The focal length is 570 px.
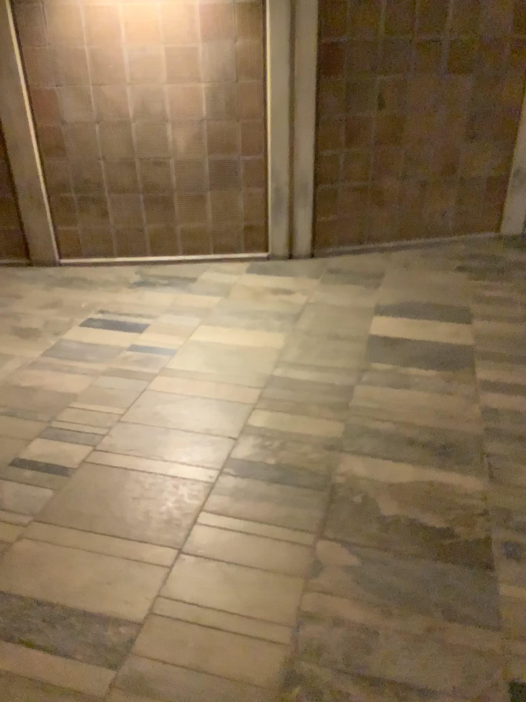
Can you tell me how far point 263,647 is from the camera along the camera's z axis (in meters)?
1.68

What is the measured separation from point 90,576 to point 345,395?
1.49m

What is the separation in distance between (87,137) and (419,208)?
8.84 ft

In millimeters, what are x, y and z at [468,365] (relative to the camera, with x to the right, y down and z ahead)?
(1125, 116, 3117)

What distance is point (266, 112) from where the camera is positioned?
4.20 m

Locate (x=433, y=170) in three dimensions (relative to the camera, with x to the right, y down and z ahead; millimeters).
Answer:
(1390, -1408, 4656)

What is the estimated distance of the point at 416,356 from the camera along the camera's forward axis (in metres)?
3.23

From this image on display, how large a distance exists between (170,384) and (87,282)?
1708 millimetres

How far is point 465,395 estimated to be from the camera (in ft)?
9.37

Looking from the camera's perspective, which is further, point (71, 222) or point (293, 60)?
point (71, 222)

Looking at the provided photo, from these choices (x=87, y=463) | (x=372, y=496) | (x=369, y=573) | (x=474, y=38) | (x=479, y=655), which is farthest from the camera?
(x=474, y=38)

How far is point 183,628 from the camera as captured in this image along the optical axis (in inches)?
68.5

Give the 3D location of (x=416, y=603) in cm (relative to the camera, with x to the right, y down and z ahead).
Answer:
(49, 82, 180)

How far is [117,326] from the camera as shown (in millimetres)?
3660

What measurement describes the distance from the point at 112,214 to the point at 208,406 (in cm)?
231

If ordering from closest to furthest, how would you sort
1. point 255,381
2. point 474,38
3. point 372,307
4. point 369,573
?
point 369,573 → point 255,381 → point 372,307 → point 474,38

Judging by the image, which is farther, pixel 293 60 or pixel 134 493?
pixel 293 60

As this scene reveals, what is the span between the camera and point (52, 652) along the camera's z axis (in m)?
1.69

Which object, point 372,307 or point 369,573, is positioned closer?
point 369,573

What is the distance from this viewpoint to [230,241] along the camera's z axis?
4.66 meters

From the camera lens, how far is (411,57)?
166 inches

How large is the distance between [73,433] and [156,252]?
2308 mm

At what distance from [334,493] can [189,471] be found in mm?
609
